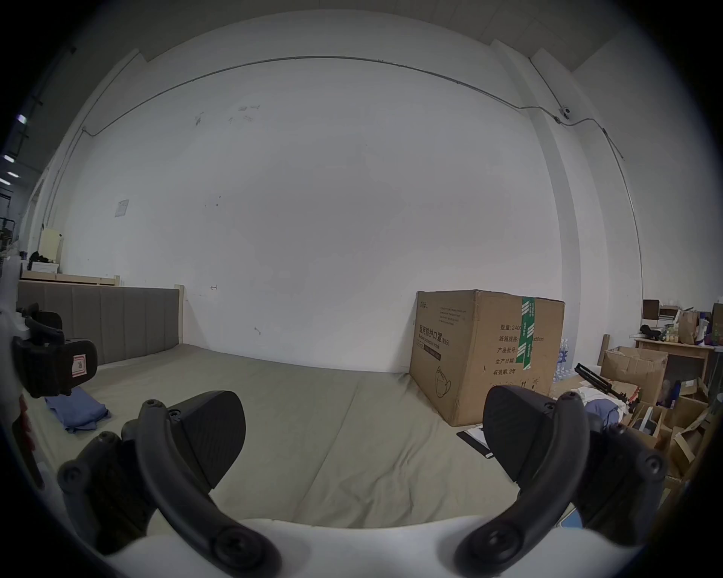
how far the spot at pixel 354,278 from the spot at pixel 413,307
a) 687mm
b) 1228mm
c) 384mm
c
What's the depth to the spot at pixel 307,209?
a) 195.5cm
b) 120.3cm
b
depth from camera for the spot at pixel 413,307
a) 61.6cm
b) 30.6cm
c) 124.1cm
c
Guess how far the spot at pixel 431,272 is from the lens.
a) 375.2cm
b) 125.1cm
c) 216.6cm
b
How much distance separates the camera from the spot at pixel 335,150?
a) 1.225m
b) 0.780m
a
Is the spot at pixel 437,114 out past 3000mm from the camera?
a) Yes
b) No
b
